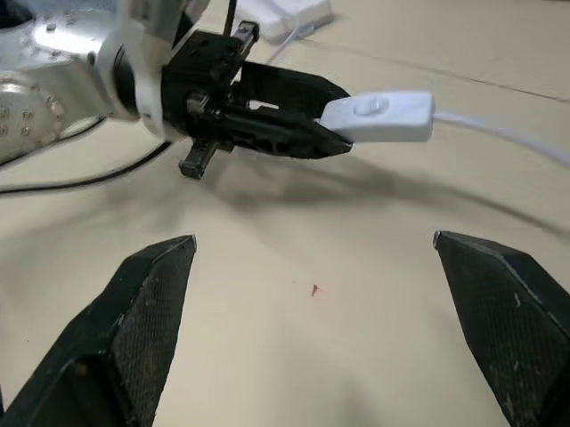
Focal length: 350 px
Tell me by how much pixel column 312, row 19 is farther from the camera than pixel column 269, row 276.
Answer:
Roughly 7.5 inches.
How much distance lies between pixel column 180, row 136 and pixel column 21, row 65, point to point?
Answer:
Roughly 3.6 inches.
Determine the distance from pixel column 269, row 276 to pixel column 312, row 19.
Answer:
Roughly 12.9 inches.
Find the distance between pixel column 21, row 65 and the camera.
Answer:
Roughly 7.4 inches.
